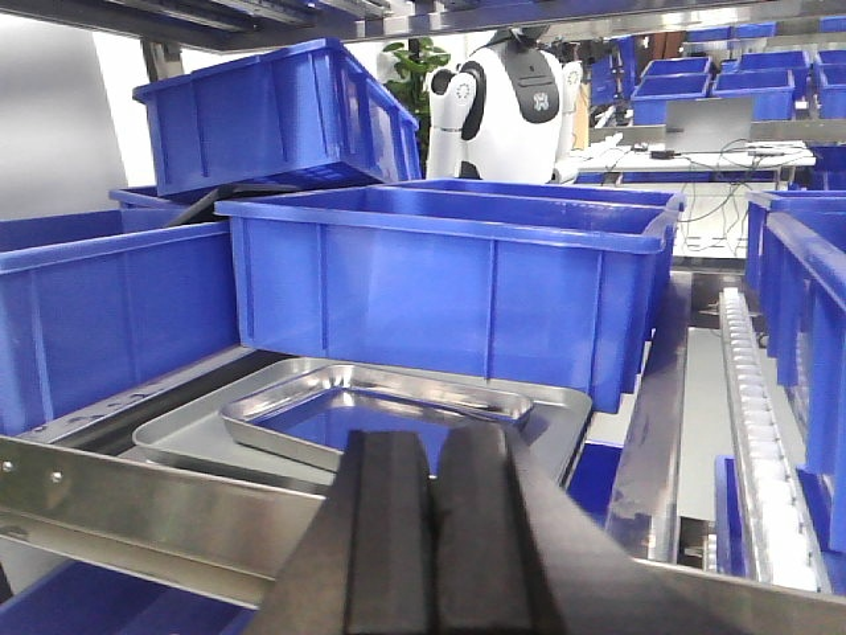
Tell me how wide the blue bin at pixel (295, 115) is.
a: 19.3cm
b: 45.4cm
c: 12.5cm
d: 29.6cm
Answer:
a
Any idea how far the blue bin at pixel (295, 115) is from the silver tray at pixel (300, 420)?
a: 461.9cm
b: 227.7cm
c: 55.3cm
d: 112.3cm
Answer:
c
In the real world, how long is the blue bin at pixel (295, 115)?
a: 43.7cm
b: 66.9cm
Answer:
a
